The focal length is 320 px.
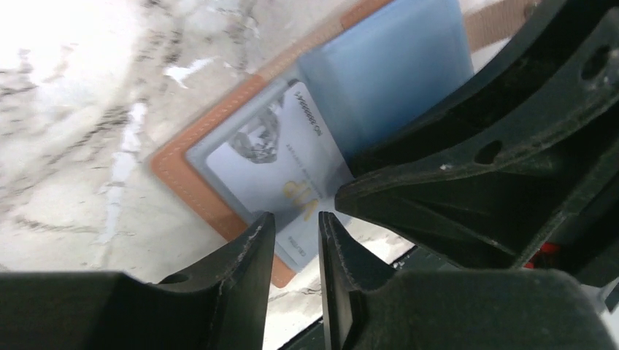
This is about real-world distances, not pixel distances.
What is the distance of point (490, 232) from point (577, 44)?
0.068 meters

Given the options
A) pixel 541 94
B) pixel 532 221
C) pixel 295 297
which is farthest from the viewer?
pixel 295 297

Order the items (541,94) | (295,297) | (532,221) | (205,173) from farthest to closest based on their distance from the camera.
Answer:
(295,297), (205,173), (532,221), (541,94)

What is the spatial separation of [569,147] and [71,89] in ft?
0.510

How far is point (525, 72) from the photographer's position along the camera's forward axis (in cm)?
11.0

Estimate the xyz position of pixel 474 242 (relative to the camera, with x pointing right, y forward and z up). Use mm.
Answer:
(68, 132, -27)

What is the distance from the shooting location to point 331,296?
83 millimetres

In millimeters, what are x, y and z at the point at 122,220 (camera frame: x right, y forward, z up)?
(-79, 130, -17)

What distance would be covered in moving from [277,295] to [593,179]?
0.159 m

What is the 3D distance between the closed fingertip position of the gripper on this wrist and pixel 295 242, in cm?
2.6

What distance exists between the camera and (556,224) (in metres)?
0.096

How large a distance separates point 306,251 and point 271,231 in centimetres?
4.7

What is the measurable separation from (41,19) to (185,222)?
88 millimetres

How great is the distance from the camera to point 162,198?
134 mm

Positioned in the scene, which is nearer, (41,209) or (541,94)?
(541,94)

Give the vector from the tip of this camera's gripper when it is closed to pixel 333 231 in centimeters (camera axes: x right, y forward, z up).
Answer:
(1.5, -3.6, 0.0)

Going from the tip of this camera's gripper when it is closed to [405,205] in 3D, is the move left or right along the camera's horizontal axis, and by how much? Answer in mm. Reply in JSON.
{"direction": "right", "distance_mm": 47}

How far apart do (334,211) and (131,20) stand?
0.410ft

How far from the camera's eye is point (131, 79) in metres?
0.113

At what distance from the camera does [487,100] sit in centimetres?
12.1

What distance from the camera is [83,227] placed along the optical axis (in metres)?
0.123

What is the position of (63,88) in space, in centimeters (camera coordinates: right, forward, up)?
(-8.4, 10.5, 3.0)

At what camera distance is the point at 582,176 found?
0.083 meters

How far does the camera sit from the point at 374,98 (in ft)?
0.514

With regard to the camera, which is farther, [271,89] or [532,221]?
[271,89]

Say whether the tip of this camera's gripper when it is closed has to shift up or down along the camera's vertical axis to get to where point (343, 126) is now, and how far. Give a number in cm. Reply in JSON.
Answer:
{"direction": "up", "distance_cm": 4.5}

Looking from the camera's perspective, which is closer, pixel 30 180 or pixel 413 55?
pixel 30 180
